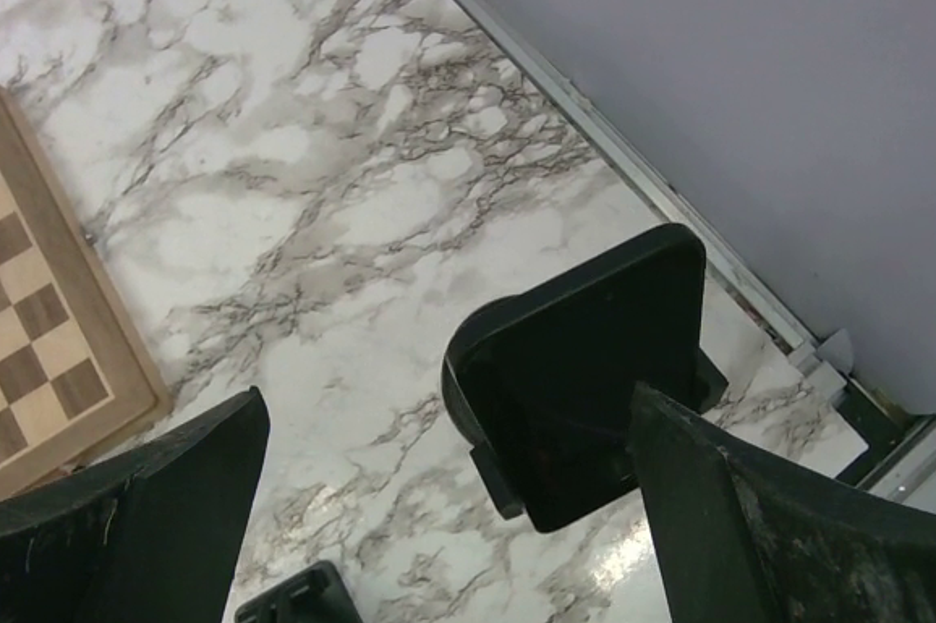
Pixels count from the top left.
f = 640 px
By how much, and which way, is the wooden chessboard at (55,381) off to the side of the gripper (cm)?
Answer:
Left by 26.8 cm
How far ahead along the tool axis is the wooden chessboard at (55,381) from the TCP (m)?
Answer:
0.160 m
